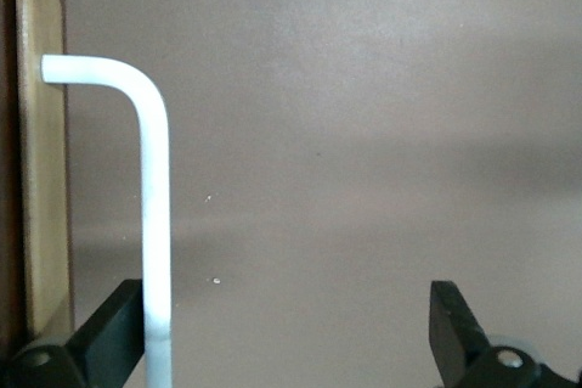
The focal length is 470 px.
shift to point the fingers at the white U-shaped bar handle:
6cm left, 8cm up.
